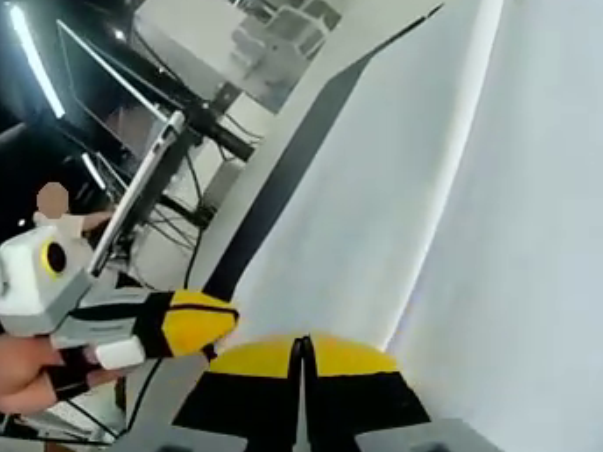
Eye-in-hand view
How far into the scene is the spot at pixel 56,367, counting from the camera?
A) 0.15 meters B) 0.32 meters C) 0.22 meters D) 0.11 meters
C
Give me the range from the camera to the spot at pixel 586,13.
A) 0.10 meters B) 0.20 meters
A
The spot at pixel 524,165 vs the spot at pixel 253,244, which is nearer the lens?
A) the spot at pixel 253,244 B) the spot at pixel 524,165
B
Find the depth of the spot at pixel 279,46.
A) 1.68 meters B) 0.85 meters C) 3.30 meters D) 0.43 meters
C
